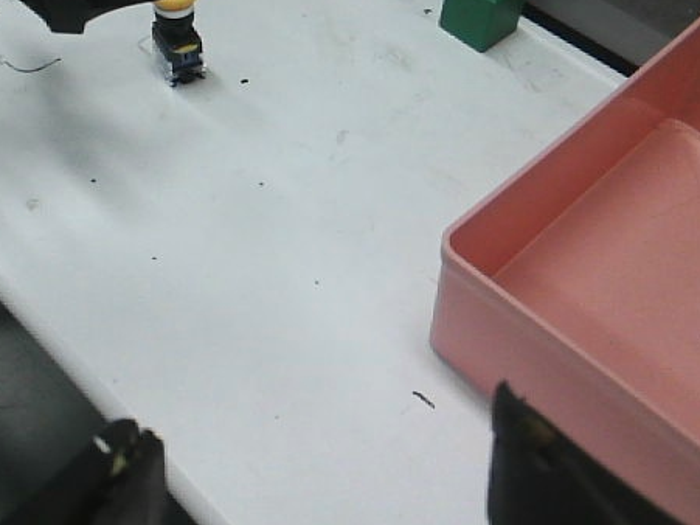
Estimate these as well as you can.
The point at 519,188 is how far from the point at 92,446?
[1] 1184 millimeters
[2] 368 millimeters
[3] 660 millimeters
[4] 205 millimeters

2

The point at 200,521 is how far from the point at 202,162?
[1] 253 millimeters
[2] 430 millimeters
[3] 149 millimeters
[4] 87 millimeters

1

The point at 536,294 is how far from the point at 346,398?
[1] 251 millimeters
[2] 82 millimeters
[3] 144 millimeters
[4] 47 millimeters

3

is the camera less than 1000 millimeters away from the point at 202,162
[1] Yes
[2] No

1

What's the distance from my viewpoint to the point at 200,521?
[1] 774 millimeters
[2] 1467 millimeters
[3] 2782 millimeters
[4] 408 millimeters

4

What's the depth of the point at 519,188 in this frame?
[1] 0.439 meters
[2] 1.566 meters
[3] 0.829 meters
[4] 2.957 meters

1

